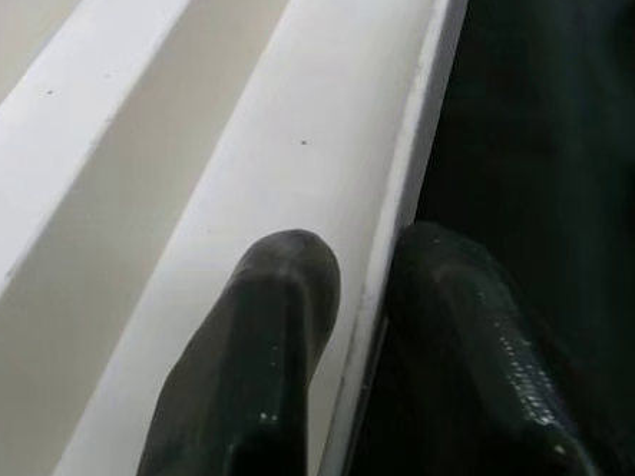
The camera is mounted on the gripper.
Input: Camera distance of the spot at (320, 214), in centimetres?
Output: Roughly 13.9 cm from the viewpoint.
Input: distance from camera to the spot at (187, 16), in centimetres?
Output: Depth: 15.2 cm.
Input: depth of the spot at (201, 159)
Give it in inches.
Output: It's about 6.0 in away.
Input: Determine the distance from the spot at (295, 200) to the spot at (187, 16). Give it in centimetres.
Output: Somewhere around 5.8 cm.
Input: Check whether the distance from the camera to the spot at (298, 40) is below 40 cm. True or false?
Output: true
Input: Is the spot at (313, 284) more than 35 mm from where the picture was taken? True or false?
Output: true
